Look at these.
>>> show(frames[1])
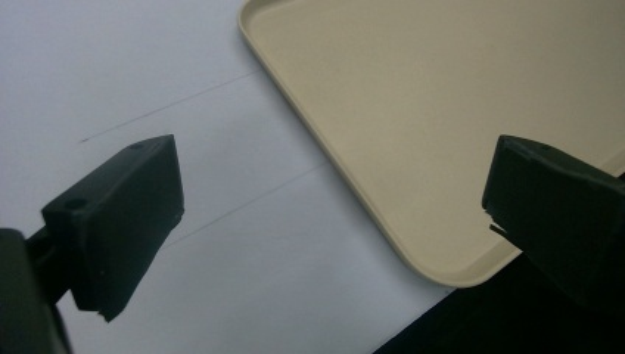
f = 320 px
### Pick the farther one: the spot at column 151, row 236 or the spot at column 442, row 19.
The spot at column 442, row 19

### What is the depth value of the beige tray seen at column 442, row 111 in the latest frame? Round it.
9 inches

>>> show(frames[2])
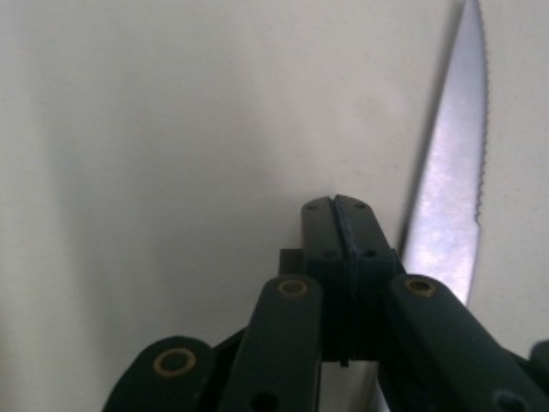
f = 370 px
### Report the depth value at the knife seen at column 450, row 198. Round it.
4 inches

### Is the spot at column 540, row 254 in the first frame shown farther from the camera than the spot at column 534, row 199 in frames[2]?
No

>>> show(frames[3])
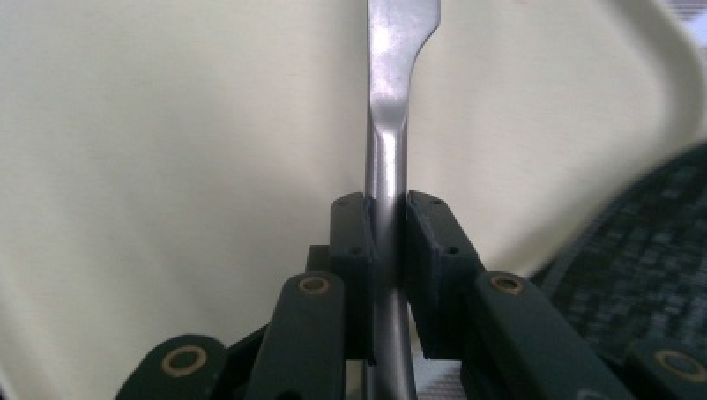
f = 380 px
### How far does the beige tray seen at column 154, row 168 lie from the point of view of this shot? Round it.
6 inches

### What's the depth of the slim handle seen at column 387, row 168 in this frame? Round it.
4 inches

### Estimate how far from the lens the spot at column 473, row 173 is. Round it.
6 inches

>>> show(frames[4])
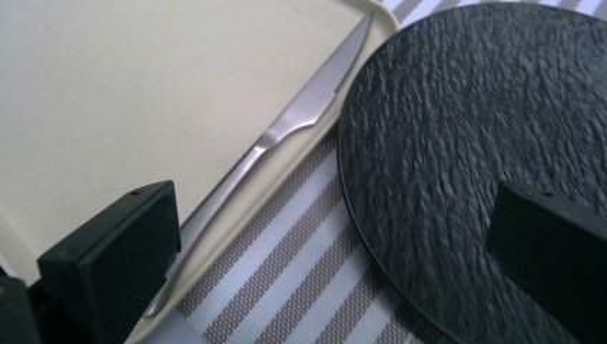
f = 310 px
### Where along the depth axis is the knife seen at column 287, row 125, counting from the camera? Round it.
8 inches

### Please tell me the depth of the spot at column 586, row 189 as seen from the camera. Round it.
6 inches

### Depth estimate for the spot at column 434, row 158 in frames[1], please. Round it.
9 inches

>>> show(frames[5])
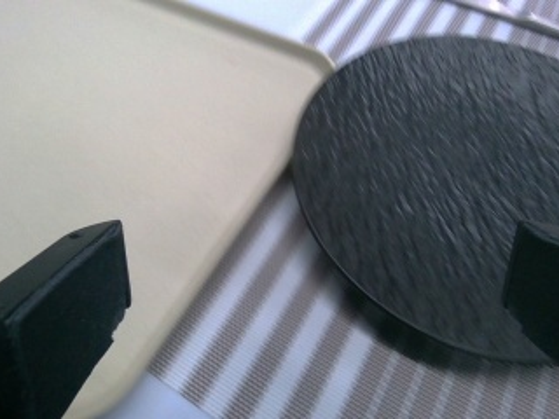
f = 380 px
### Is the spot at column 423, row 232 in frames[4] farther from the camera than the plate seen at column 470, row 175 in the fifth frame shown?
No

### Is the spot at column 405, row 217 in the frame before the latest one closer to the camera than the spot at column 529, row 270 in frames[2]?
No

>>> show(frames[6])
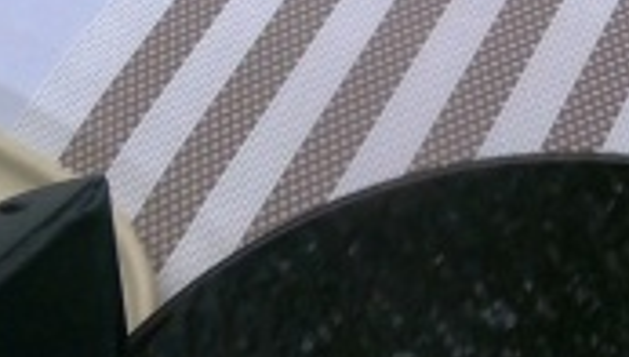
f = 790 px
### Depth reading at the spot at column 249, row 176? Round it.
7 inches

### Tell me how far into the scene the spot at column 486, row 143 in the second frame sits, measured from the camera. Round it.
4 inches

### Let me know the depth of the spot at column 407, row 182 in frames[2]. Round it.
4 inches

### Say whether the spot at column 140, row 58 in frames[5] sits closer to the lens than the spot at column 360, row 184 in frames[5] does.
No

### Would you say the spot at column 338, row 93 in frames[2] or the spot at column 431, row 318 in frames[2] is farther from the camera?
The spot at column 338, row 93 in frames[2]

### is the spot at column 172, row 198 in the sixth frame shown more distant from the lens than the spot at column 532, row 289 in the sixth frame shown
Yes

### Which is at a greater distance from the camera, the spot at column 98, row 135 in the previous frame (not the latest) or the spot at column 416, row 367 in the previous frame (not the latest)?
The spot at column 98, row 135 in the previous frame (not the latest)

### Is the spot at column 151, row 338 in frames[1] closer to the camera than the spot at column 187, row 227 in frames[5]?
Yes

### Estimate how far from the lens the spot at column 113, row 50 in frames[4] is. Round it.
9 inches

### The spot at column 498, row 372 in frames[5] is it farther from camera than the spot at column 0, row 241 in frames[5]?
No

